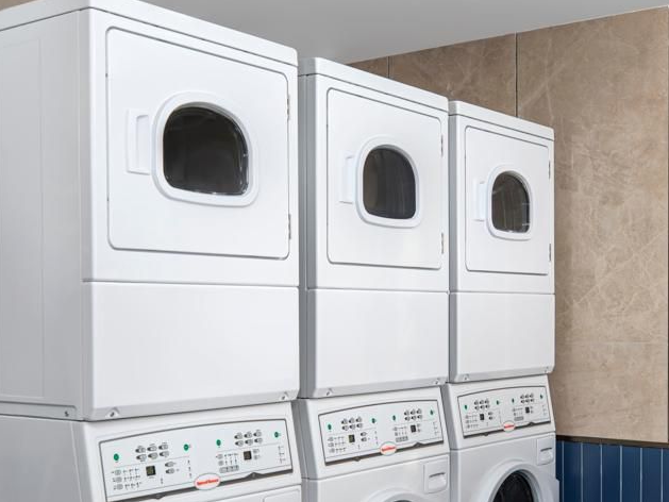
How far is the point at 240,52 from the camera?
8.08ft

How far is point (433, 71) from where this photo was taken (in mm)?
4283

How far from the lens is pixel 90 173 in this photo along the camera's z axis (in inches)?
82.3

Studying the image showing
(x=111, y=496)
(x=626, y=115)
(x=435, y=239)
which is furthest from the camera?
(x=626, y=115)

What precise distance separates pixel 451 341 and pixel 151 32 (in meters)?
1.46

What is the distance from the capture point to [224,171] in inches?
94.7

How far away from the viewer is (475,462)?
3.21 meters

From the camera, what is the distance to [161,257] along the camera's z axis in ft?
7.29

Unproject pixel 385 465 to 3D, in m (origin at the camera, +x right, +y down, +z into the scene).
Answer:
(0.15, 0.62, 2.84)

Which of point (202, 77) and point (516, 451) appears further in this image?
point (516, 451)

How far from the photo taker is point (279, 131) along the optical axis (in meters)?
2.54

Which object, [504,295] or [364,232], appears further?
[504,295]

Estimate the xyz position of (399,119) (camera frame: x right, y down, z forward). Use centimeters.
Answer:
(19, -39, 303)

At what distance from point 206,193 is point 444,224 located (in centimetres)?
107

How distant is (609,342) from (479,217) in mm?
823

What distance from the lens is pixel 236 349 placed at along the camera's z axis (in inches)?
94.2

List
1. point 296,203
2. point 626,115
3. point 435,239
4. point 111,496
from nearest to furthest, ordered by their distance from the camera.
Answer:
point 111,496, point 296,203, point 435,239, point 626,115

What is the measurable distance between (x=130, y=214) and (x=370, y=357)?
38.1 inches

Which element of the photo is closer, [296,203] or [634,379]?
[296,203]

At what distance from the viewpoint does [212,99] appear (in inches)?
92.9

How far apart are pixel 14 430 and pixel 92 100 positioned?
0.74 metres

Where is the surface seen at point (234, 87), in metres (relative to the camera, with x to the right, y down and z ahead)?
(-0.24, -0.38, 2.43)

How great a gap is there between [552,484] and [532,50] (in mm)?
1669
